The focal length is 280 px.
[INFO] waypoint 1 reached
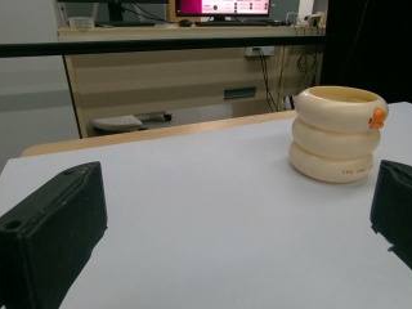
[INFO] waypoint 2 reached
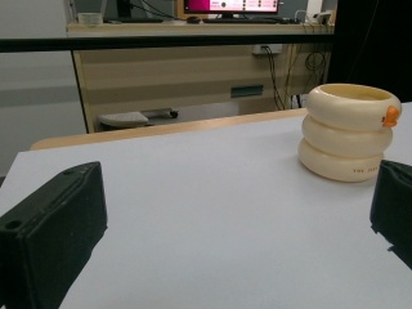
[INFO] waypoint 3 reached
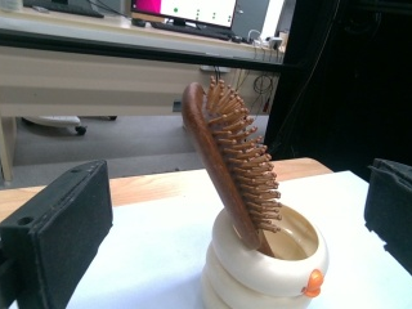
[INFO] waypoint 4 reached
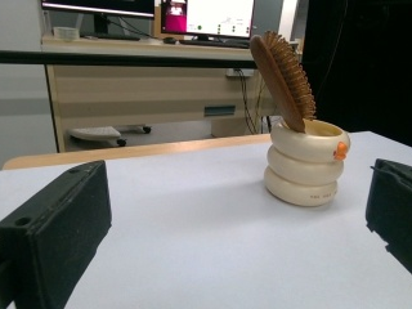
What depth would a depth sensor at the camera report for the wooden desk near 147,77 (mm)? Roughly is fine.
1456 millimetres.
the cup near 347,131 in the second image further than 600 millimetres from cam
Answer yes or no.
No.
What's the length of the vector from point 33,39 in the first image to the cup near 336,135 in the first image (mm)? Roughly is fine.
1338 millimetres.
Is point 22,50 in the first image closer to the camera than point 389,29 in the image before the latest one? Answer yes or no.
Yes.
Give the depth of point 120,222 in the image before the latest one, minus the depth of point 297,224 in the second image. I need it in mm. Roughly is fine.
88 millimetres.
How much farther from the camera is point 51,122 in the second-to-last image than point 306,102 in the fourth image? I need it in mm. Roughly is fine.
1372 millimetres.
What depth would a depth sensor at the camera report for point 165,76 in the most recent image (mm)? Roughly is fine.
1489 millimetres.
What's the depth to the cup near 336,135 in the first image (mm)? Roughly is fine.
308 millimetres.
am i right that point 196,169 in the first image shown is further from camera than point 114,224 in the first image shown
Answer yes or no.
Yes.
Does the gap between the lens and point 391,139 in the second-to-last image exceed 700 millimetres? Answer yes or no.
Yes.
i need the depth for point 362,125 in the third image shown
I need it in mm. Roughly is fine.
1367 millimetres.
